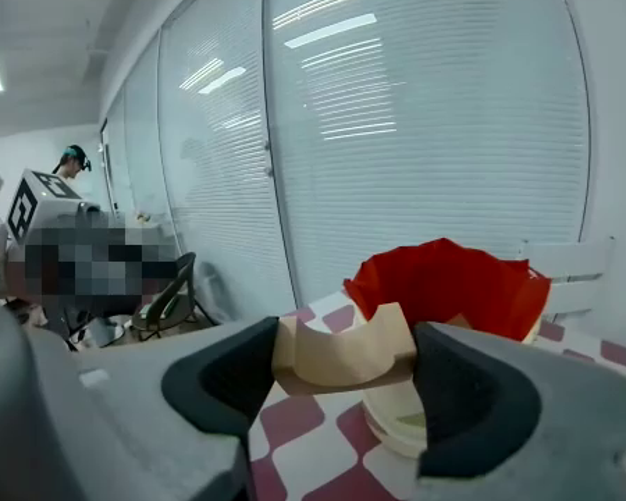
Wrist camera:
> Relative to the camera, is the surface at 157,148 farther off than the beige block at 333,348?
Yes
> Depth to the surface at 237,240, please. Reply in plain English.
Somewhere near 111.2 centimetres.
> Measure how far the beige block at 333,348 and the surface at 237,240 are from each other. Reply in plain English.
About 110.2 centimetres, straight-line.
